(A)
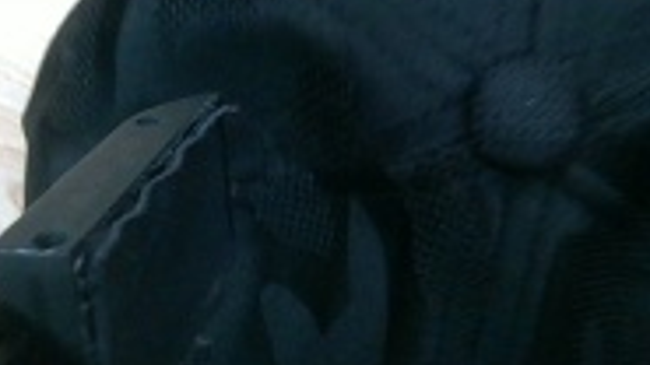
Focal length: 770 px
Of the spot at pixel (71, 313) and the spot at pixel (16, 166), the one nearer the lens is the spot at pixel (71, 313).
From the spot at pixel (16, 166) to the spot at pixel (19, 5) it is 4.9 centimeters.
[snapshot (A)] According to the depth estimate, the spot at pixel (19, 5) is 24.4 centimeters from the camera.
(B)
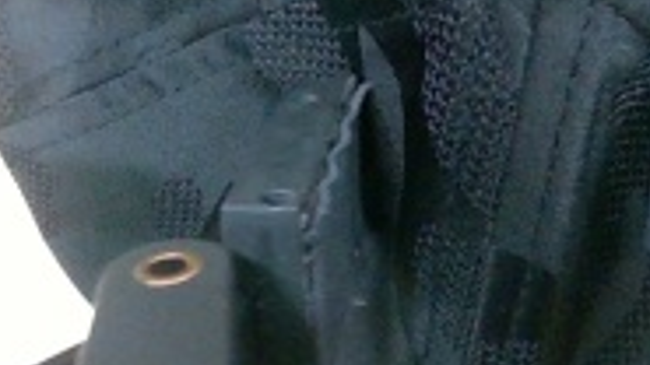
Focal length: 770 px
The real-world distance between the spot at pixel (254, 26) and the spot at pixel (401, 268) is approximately 3.9 centimeters.
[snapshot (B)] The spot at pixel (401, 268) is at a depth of 10.8 centimeters.
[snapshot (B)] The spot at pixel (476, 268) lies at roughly 10.1 centimeters from the camera.
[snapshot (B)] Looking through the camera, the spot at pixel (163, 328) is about 6.6 centimeters away.
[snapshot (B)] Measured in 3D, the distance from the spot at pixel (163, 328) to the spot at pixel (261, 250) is 1.2 centimeters.
